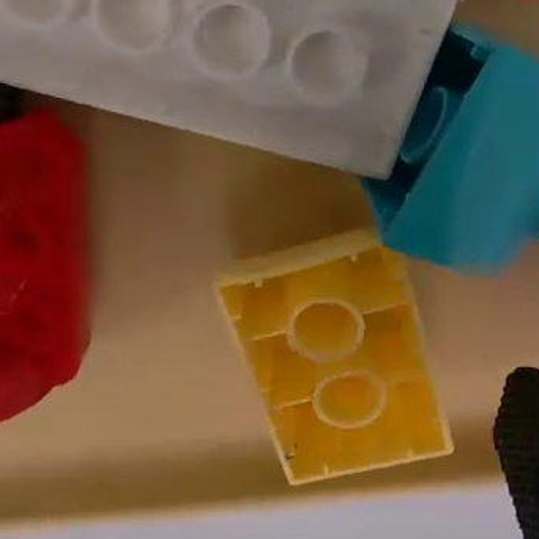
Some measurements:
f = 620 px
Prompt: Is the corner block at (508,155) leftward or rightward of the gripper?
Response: right

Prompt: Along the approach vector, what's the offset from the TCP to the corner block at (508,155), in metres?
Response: 0.010 m

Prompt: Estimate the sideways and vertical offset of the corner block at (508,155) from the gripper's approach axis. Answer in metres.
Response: right by 0.040 m; up by 0.038 m

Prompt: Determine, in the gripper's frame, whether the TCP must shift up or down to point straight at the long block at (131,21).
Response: up

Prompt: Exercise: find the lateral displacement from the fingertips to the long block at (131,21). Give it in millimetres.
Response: left by 15 mm

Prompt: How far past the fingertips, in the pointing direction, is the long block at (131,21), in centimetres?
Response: 3.2 cm

